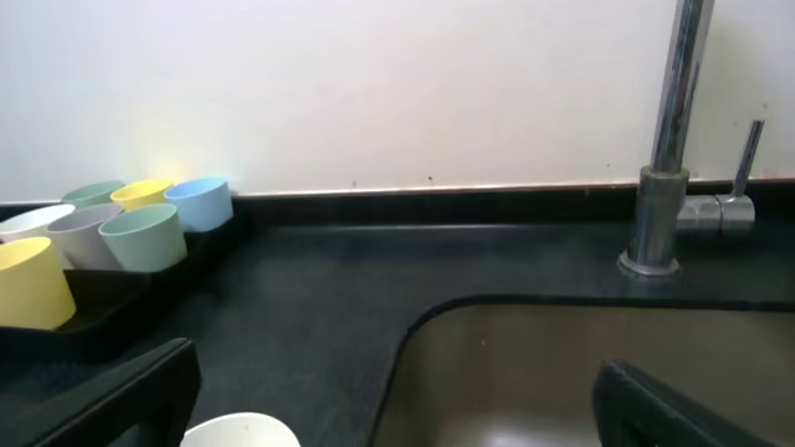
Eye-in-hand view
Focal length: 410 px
Prompt: Suppose both were swapped for identical balls at the same spots. Which ball would appear tinier, the yellow cup at 37,302 or the white cup at 241,428?
Response: The yellow cup.

Prompt: Nudge the yellow cup at 37,302 a little rightward in the picture: are the white cup at 241,428 and the yellow cup at 37,302 then further apart or closer together?
Response: Closer together.

Prompt: For someone standing behind the camera and looking the same way, is the shallow black square tray at 122,317 to their left or right?
Response: Left.

Prompt: Which way, right or left in the camera's view, would the yellow cup at 37,302 move if kicked on the side turned away from the faucet at 647,258?
Response: Right.

Prompt: Would the yellow cup at 37,302 need a longer hook than the white cup at 241,428 to pull it in to the camera?
Response: Yes.

Prompt: If I slice the image with a vertical cut through the gripper, which piece, right or left, would not contain the white cup at 241,428?
Response: Right.

